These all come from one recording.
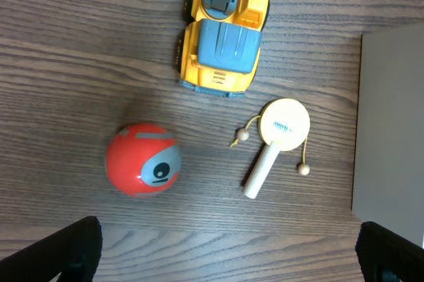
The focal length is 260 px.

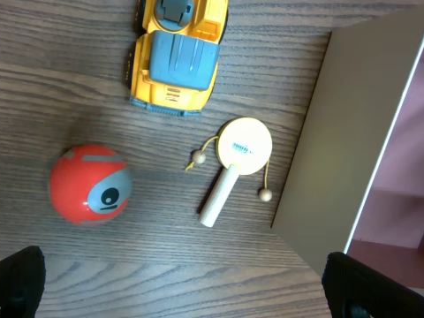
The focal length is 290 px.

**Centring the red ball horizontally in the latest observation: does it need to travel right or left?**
right

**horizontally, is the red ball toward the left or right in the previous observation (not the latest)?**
left

